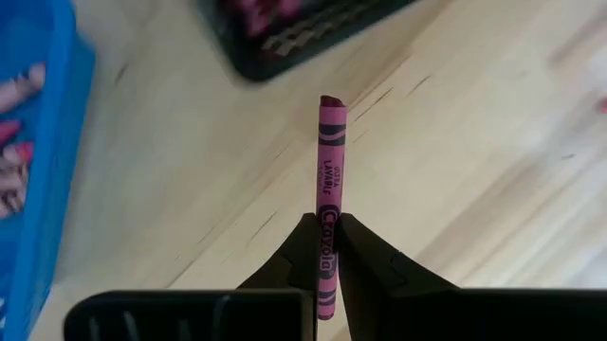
### What's the range from the camera to the pink crayon located at (330, 162) in centimeters? No need to be exact.
The estimated depth of the pink crayon located at (330, 162) from the camera is 10 centimeters.

### What's the distance between the surface at (568, 112) and the pink crayon located at (330, 162) in centimeters? No need to be exact.
Measured in 3D, the distance from the surface at (568, 112) to the pink crayon located at (330, 162) is 20 centimeters.

### Depth estimate for the surface at (289, 299), please. I need it in centimeters. No need to be exact.
The surface at (289, 299) lies at roughly 3 centimeters from the camera.

### Distance of the surface at (393, 41) from the lens in centimeters? No need to be exact.
The surface at (393, 41) is at a depth of 16 centimeters.

### What's the range from the camera to the surface at (581, 171) in centimeters? No need to be exact.
Relative to the camera, the surface at (581, 171) sits at a depth of 22 centimeters.

### Need depth of the surface at (393, 49) from the camera. I need it in centimeters. No need to be exact.
In camera coordinates, the surface at (393, 49) has a depth of 16 centimeters.

